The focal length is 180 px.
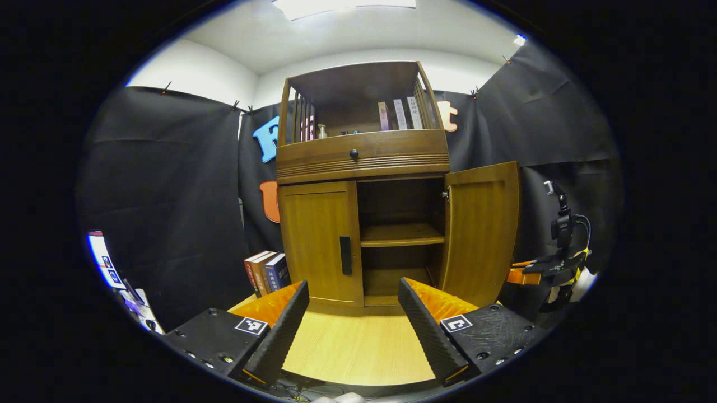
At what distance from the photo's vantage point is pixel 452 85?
35.19 inches

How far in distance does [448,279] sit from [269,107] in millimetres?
1477

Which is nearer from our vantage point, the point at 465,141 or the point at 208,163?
the point at 208,163

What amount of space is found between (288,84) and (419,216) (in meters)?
0.900

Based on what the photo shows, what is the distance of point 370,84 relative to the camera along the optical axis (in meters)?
0.623

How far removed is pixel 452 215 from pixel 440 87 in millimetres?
1140

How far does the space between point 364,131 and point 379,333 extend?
993 mm

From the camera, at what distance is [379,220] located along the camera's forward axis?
0.848m

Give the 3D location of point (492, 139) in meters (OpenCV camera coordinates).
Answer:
(0.916, -0.492, 0.870)

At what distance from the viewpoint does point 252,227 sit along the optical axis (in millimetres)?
1067

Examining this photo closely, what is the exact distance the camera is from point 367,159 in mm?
490

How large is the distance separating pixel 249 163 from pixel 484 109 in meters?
1.682

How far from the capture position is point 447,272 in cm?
44.6

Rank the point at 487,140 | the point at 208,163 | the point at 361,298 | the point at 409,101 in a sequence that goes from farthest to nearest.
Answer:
the point at 487,140 → the point at 208,163 → the point at 409,101 → the point at 361,298

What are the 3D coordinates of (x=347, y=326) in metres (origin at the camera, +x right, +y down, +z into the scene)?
(-0.032, 0.505, 0.507)

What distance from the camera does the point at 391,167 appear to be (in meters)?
0.479

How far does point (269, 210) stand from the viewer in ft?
3.406

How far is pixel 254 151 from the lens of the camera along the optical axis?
103.2cm

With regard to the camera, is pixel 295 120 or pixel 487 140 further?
pixel 487 140

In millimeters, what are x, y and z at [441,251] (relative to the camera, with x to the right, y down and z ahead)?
(272, 174, 507)

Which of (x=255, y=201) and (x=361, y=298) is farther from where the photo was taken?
(x=255, y=201)

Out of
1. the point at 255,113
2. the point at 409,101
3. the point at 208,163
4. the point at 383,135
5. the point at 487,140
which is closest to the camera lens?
the point at 383,135

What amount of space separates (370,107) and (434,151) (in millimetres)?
556
